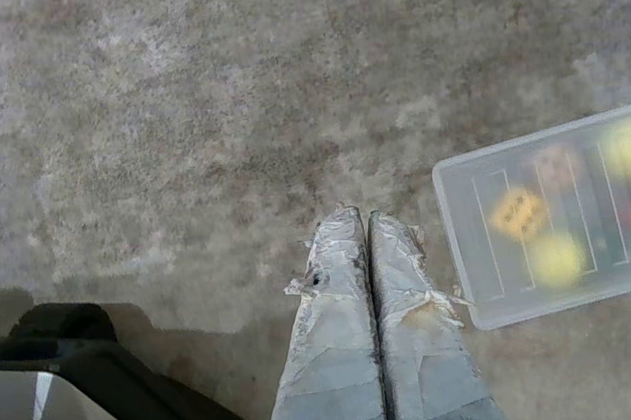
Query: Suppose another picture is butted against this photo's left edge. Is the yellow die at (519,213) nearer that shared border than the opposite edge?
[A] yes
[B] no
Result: [B] no
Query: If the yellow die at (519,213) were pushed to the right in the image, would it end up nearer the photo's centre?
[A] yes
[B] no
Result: [B] no
